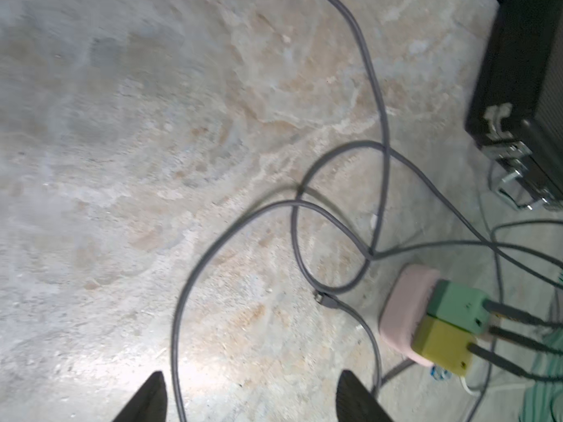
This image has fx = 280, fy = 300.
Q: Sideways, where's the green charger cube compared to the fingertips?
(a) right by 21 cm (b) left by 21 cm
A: a
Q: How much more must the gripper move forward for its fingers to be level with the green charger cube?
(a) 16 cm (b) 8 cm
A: a
